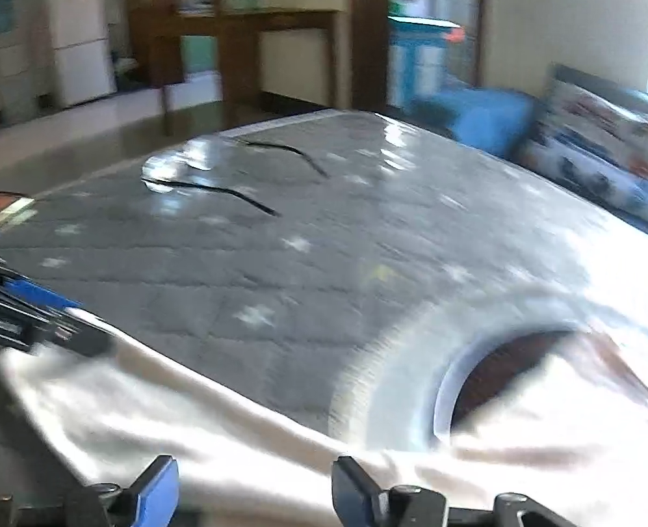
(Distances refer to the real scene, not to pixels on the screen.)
A straight line from the spot at pixel (146, 385) to the spot at pixel (238, 303) would be 9.6 cm long.
The spot at pixel (146, 385) and the spot at pixel (104, 36) differ in depth, and the closer of them is the spot at pixel (146, 385).
Between the spot at pixel (478, 220) and the spot at pixel (104, 138), the nearer to the camera turns out to be the spot at pixel (478, 220).
